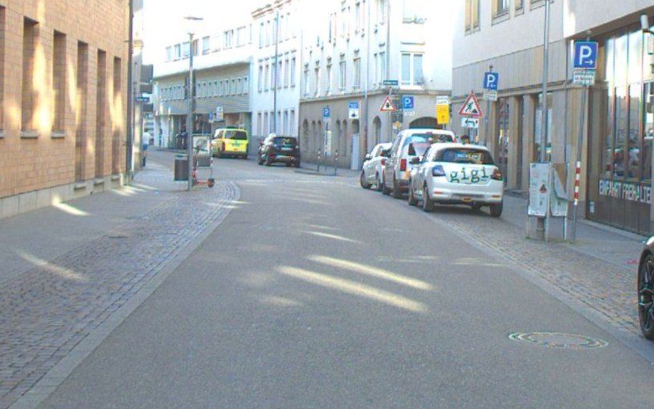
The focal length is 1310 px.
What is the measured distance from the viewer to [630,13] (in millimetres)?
25866

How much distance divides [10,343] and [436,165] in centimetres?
1946

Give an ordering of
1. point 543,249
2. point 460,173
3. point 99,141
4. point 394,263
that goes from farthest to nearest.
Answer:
point 99,141
point 460,173
point 543,249
point 394,263

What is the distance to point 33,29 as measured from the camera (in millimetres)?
25696

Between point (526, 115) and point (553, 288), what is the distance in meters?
22.7

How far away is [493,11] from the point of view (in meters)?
39.6

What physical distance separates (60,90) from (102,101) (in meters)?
5.97

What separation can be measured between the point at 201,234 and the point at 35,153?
6.63 metres

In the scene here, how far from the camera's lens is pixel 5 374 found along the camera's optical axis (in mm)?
8423

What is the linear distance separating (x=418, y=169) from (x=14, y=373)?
22.5 metres

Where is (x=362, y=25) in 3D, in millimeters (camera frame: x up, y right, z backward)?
(8290, 1714, -63065)

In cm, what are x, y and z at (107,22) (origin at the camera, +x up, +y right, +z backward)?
(459, -579, -3459)

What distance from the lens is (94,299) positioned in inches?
472

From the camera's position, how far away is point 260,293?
12111mm

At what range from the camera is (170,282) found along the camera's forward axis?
13.3 metres

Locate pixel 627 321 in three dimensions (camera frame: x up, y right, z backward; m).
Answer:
(-0.95, 2.57, -11.11)

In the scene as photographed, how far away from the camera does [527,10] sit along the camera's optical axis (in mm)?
35353

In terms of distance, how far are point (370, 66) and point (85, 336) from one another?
51.7 metres

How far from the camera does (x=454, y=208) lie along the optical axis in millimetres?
27790

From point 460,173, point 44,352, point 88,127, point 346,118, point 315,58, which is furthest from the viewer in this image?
point 315,58

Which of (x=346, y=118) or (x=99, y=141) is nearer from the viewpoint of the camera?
(x=99, y=141)
